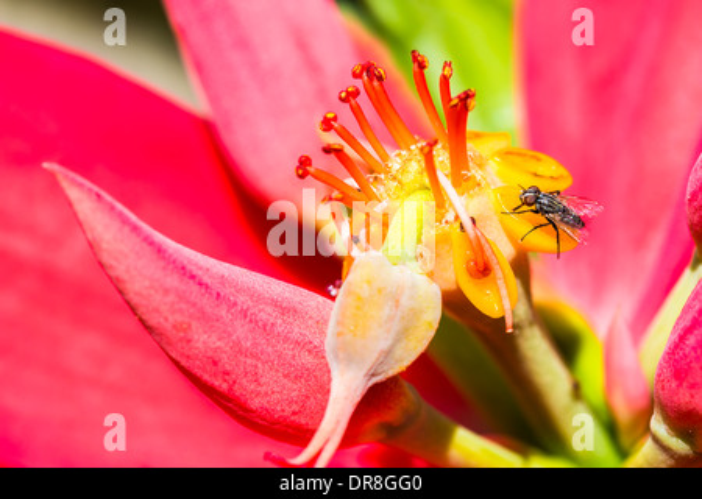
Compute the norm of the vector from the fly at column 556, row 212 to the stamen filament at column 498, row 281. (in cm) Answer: 0.6
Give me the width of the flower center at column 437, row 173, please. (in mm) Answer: 15
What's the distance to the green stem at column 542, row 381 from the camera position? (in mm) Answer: 82
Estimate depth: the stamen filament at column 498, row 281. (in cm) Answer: 7.4
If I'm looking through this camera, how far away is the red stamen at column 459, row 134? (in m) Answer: 0.077
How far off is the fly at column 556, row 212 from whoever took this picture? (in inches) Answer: 3.0
